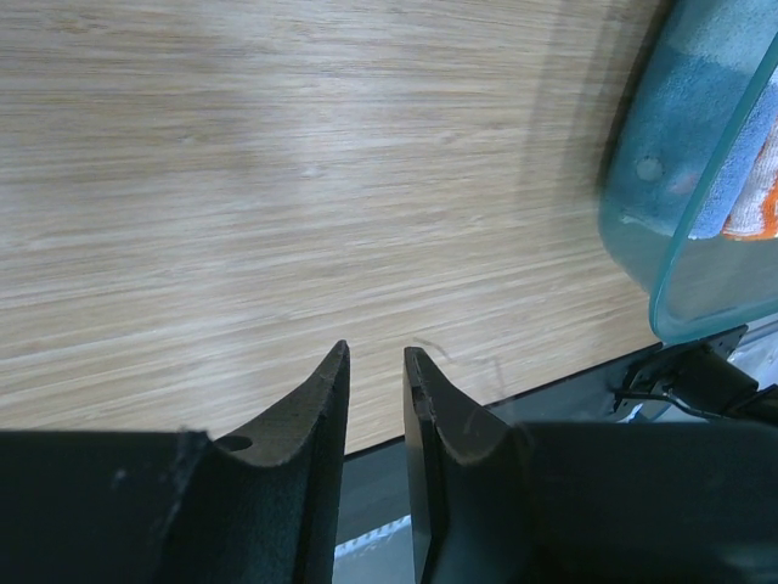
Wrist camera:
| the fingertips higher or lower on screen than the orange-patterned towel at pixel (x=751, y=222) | lower |
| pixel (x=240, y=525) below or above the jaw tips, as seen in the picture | below |
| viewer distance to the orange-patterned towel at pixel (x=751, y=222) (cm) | 26.1 |
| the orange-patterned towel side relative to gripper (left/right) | right |
